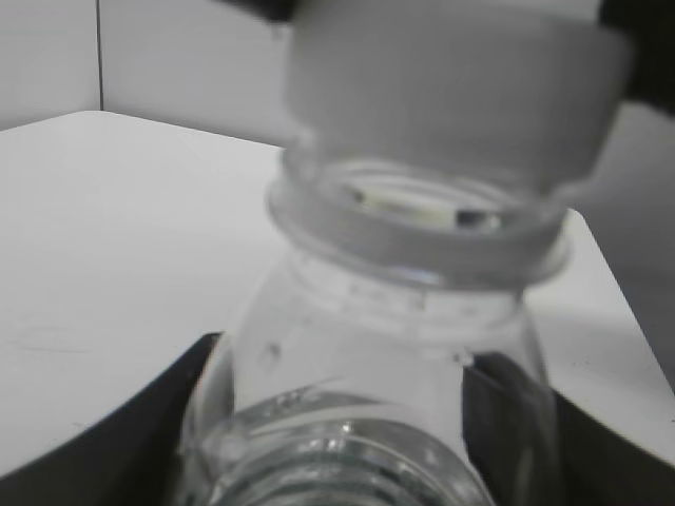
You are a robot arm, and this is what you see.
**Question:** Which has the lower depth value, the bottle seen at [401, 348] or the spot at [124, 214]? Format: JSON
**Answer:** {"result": "bottle seen at [401, 348]"}

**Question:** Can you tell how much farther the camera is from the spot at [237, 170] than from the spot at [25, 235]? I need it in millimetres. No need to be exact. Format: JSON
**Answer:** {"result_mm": 188}

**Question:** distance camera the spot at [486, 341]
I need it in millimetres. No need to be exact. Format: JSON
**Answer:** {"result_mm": 324}

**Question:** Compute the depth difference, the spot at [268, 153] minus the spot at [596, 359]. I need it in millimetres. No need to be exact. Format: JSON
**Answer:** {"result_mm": 272}

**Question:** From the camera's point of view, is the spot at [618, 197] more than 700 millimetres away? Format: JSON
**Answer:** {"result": false}

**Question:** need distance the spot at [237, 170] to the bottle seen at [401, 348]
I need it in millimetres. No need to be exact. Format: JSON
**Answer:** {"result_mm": 293}

